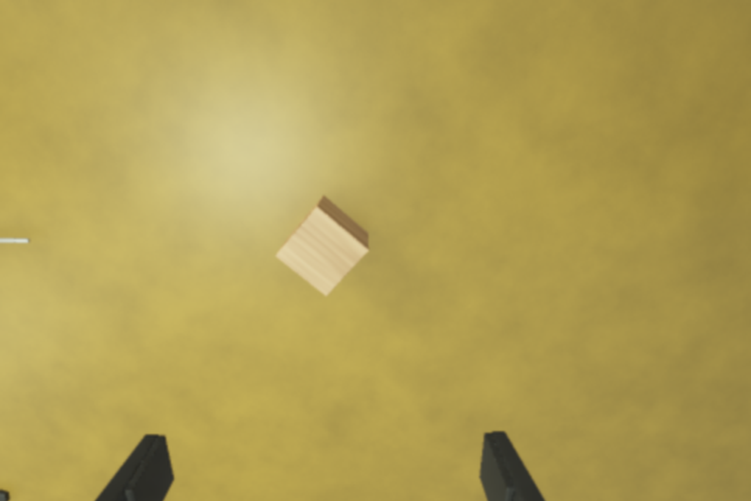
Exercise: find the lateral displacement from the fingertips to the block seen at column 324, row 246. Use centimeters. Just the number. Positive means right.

-1.2

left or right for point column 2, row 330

left

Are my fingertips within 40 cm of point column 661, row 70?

yes

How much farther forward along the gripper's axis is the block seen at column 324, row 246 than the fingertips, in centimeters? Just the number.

16.8

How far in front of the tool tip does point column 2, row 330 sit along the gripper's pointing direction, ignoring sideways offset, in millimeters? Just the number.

218

